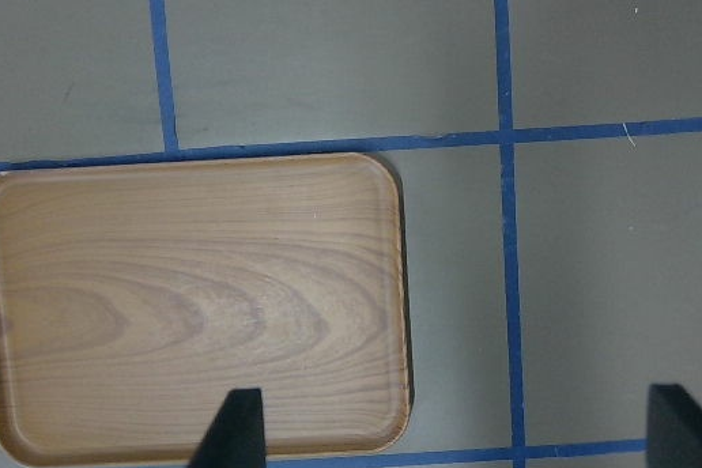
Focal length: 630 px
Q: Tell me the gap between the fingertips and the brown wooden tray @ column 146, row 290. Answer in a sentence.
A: That's about 36.8 cm.
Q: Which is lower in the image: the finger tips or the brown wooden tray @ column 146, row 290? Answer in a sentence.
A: The finger tips are lower in the image.
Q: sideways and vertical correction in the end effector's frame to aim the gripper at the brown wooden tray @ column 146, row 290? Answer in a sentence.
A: It's 20.4 cm left and 6.1 cm down in the gripper's frame.
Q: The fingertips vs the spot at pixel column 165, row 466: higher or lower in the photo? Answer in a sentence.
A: The fingertips are higher in the photo.
